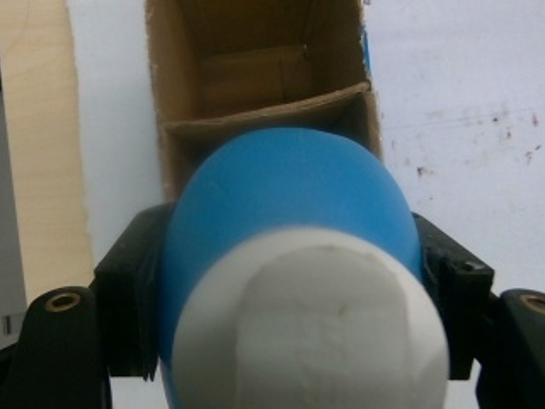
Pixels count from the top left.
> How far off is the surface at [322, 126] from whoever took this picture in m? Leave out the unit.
0.215
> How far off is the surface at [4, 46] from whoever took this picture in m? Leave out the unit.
0.357
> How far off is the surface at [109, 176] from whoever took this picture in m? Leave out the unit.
0.339
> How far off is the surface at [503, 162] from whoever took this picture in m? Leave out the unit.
0.332
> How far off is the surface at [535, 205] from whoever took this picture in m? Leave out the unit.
0.332
